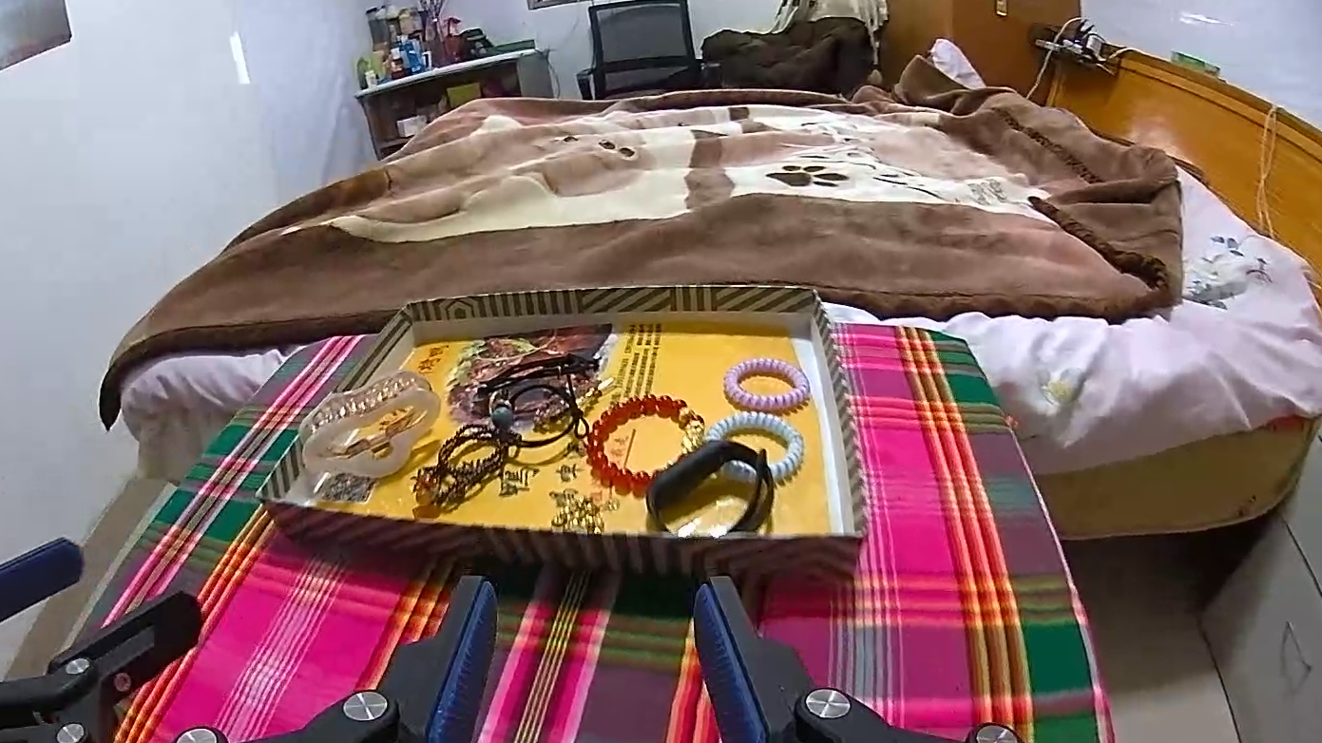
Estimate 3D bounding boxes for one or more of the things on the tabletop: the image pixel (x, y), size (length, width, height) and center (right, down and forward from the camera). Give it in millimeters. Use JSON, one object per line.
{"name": "shallow cardboard tray", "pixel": [287, 493], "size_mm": [359, 245, 32], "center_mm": [-66, 18, 354]}

